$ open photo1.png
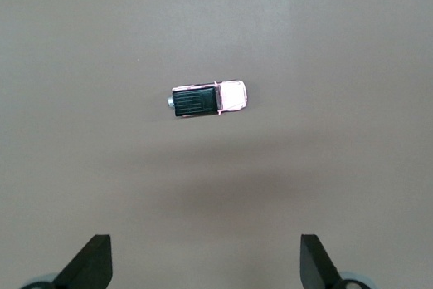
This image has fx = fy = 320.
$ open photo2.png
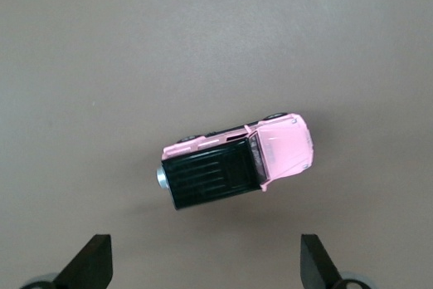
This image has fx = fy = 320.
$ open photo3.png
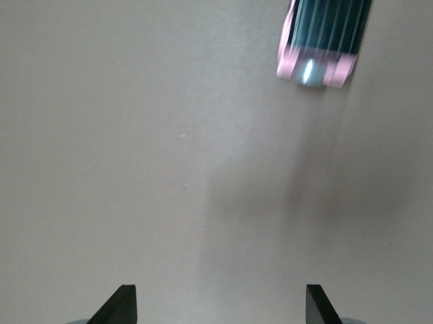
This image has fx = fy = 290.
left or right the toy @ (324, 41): Right.
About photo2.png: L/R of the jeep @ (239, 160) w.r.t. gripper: Right.
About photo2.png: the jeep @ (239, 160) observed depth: 250 mm.
